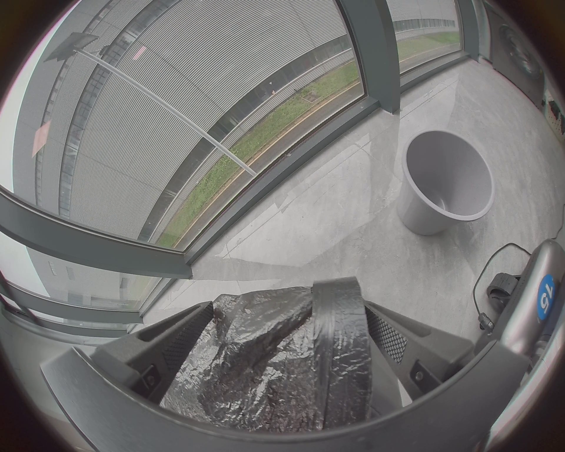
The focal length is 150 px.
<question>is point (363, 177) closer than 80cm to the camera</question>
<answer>Yes</answer>
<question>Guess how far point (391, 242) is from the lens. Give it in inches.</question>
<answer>16.6in</answer>
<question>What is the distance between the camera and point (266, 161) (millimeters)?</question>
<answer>676mm</answer>
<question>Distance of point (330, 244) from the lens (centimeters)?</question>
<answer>52.2cm</answer>
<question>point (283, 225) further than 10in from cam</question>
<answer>Yes</answer>
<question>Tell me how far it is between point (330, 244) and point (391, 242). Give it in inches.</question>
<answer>8.0in</answer>
